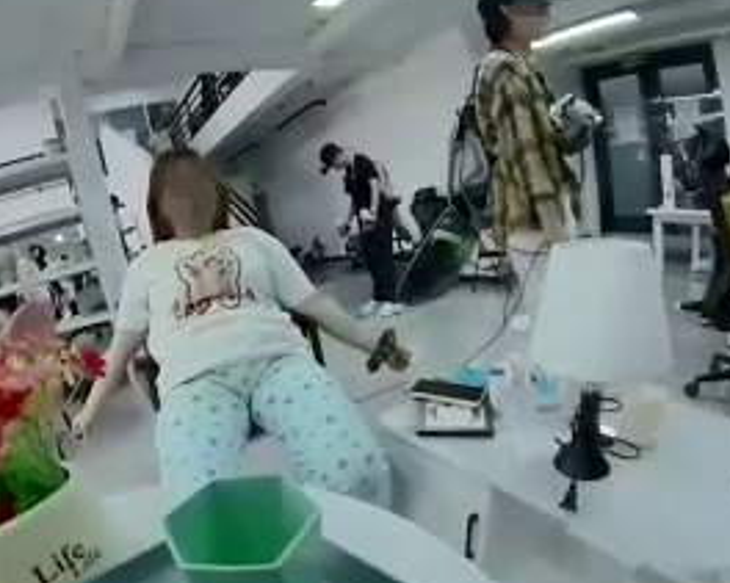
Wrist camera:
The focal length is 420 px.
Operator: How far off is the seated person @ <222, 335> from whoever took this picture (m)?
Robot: 0.935
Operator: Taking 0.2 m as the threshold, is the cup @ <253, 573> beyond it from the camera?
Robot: No
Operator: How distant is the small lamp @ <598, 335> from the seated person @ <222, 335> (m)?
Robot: 0.741
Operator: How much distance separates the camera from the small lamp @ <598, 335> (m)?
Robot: 0.589
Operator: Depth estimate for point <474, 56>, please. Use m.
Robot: 4.214
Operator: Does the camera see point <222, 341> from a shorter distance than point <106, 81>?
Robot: Yes
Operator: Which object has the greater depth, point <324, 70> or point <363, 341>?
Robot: point <324, 70>
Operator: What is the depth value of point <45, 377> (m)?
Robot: 0.217
